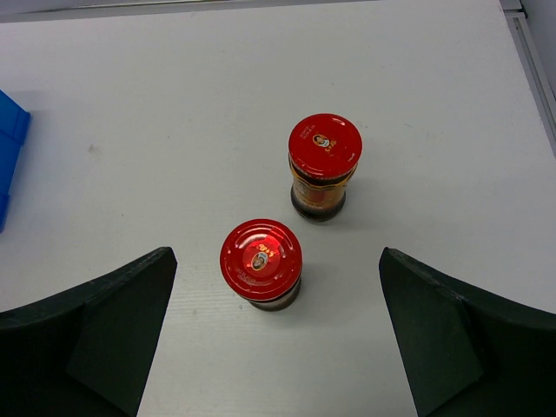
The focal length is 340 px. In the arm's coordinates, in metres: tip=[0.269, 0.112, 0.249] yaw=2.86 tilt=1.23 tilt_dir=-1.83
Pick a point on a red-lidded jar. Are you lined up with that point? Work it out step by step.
Red-lidded jar: at (261, 261)
Going straight down, the gripper lands at: (286, 292)
Error right in the picture ~ -0.019 m
Error up in the picture ~ 0.024 m
Picture right, in the arm's axes = (cos(yaw), sin(yaw)) = (cos(2.86), sin(2.86)) = (-0.961, 0.278)
Picture up, in the arm's axes = (-sin(yaw), cos(yaw)) = (-0.278, -0.961)
Move = error right * picture right + error up * picture up = -0.019 * (-0.961, 0.278) + 0.024 * (-0.278, -0.961) = (0.012, -0.028) m
Goal = tip + move = (0.269, 0.112) + (0.012, -0.028) = (0.281, 0.084) m
Length of the move = sqrt(0.012**2 + (-0.028)**2) = 0.030 m
Lined up (within 0.02 m)? 0.030 >= 0.02, so no
